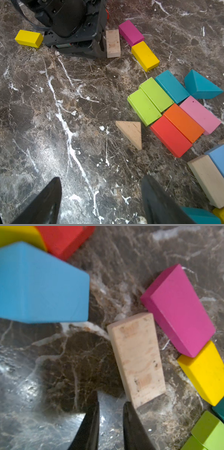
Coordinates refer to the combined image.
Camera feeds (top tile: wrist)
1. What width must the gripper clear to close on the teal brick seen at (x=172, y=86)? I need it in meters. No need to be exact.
0.03 meters
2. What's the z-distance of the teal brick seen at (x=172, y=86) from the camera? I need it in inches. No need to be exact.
9 inches
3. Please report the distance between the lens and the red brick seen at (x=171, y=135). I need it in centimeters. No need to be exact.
20 centimeters
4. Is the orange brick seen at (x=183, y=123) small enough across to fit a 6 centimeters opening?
Yes
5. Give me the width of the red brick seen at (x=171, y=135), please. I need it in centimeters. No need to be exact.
3 centimeters
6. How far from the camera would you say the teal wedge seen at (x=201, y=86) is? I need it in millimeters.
207 millimeters
